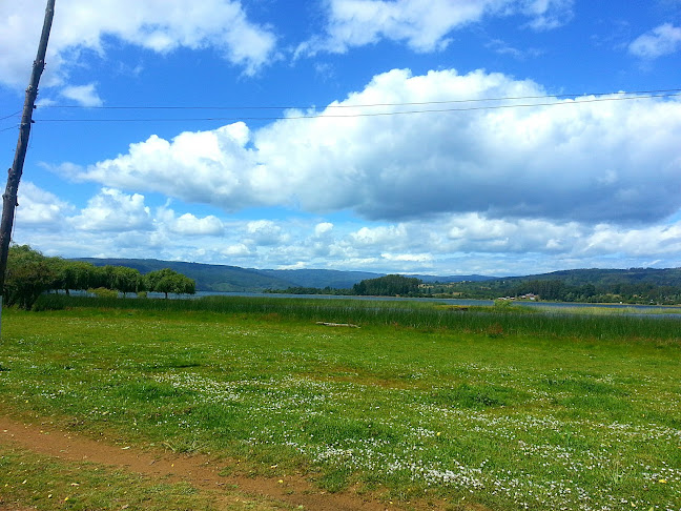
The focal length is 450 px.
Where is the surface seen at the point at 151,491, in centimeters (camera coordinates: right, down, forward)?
(-262, 328, 626)

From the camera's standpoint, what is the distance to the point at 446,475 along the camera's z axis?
22.8ft

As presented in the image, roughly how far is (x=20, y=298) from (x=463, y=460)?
164ft

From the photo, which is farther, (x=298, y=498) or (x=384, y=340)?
(x=384, y=340)

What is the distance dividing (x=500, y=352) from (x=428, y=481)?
21481 millimetres

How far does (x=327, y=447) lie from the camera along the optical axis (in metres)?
8.09

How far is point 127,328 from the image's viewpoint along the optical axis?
3058 centimetres

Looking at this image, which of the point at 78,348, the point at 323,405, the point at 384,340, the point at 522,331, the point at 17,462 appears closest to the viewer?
the point at 17,462

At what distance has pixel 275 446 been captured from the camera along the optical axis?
8.10 metres

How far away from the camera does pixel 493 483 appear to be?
6.76 m

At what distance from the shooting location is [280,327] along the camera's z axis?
39.4m

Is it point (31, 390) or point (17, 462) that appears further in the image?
point (31, 390)

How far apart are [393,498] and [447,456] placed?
1.78m

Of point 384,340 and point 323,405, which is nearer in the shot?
point 323,405

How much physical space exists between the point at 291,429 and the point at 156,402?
3.90m

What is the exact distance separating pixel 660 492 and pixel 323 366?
488 inches

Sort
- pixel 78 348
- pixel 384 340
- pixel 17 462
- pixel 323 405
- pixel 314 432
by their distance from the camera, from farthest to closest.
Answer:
pixel 384 340
pixel 78 348
pixel 323 405
pixel 314 432
pixel 17 462

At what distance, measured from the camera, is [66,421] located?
9.45 m

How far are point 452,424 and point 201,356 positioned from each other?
471 inches

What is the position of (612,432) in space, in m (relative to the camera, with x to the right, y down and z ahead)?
(5.86, 3.82, 9.73)

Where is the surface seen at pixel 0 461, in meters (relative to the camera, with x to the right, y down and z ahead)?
(-5.39, 3.26, 7.16)

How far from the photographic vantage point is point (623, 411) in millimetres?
11797

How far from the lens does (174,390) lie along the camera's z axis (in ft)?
38.7
